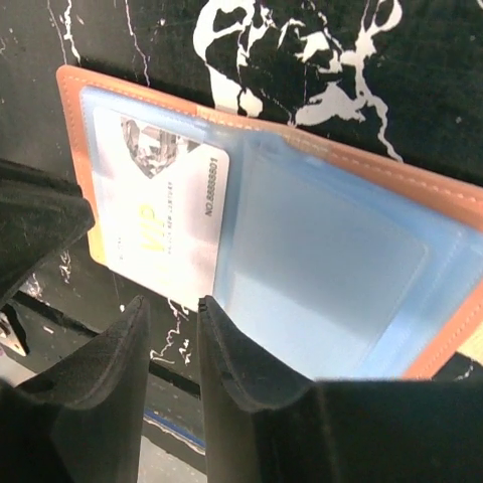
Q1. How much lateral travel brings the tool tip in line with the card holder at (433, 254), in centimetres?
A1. Probably 6.9 centimetres to the right.

